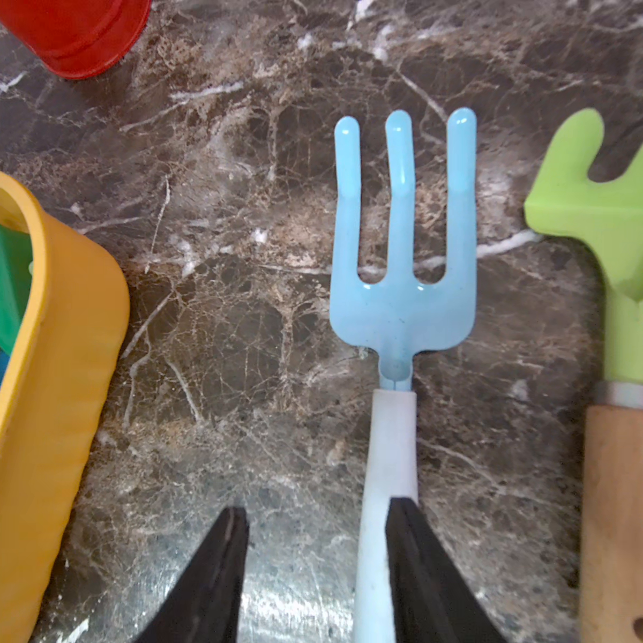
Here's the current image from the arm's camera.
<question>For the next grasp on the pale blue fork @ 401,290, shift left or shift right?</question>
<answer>right</answer>
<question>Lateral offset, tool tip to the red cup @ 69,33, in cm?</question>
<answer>14.7 cm left or so.</answer>
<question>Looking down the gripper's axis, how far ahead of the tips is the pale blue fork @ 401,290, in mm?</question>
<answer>Roughly 90 mm.</answer>
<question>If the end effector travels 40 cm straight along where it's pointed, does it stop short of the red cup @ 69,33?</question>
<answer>No</answer>
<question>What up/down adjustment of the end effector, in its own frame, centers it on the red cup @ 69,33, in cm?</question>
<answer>Move 13.6 cm up.</answer>
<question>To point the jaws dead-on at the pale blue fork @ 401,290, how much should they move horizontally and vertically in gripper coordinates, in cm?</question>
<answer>You'd move 3.7 cm right and 2.7 cm up.</answer>
